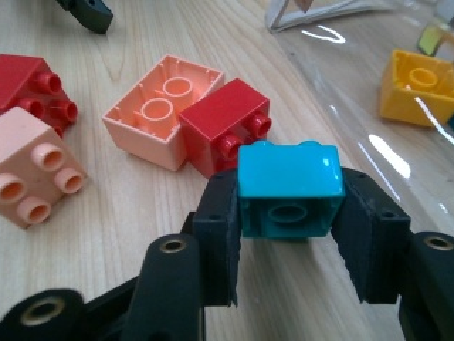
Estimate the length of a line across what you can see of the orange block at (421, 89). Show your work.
Physical size ≈ 3.4 cm
Edges: (415, 122), (429, 57)
Size in the image = √((429 - 415)² + (122 - 57)²) = 66 px
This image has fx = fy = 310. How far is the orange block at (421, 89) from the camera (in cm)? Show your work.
Depth = focal length × physical size / size in the image = 310 × 3.4 / 66 = 16.0 cm
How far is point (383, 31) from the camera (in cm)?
20.8
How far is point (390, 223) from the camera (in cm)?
6.7
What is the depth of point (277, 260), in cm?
11.8
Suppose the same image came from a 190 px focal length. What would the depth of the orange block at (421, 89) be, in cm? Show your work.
Depth = focal length × physical size / size in the image = 190 × 3.4 / 66 = 9.8 cm
